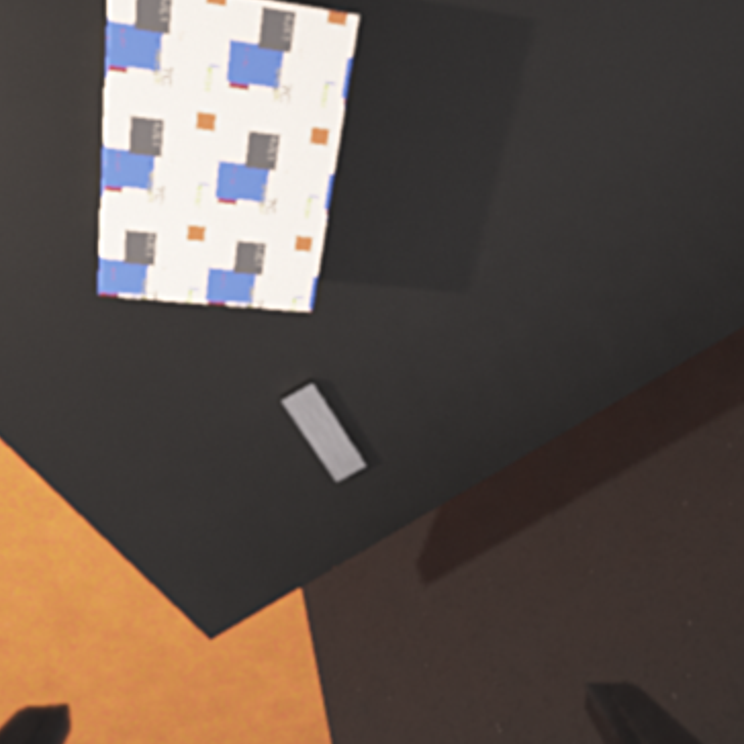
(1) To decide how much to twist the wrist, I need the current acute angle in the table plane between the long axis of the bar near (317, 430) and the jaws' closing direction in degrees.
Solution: 63
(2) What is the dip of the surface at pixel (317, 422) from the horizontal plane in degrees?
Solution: 0
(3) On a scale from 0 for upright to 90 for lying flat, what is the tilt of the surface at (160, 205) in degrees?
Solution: 90
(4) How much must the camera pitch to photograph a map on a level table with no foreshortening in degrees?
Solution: 31
